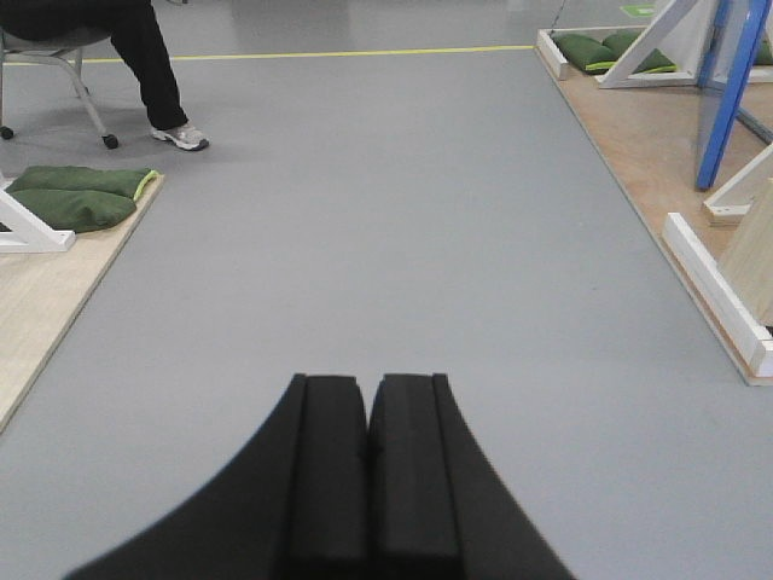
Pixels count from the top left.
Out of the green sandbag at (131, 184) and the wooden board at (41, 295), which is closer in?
the wooden board
